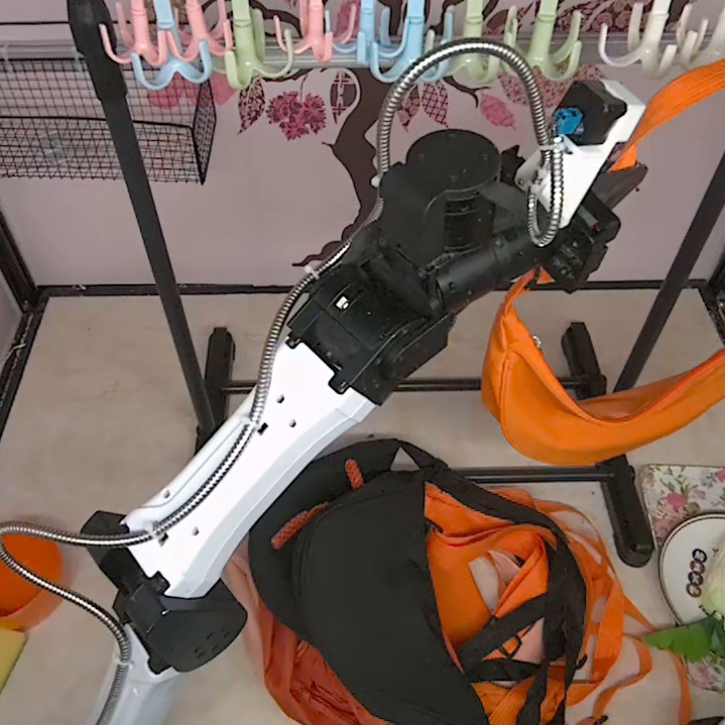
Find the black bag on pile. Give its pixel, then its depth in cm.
(442, 601), 86.5 cm
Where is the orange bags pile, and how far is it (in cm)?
(386, 605), 77.4 cm
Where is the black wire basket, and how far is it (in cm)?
(18, 124), 123.5 cm
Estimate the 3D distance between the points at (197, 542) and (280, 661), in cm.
37.5
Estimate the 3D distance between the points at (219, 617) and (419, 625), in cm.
32.3
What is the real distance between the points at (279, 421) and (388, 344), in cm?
8.5
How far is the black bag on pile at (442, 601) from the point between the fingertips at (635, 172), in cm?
53.7
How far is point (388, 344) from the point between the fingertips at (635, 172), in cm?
26.1
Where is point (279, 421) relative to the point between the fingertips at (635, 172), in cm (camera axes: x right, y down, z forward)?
-26.5, 18.3, -10.0
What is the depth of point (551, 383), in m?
0.655
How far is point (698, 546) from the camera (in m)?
0.920
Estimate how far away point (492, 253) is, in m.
0.494
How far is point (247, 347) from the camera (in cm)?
116.1
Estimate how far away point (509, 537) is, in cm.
91.4
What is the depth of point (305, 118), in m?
1.044
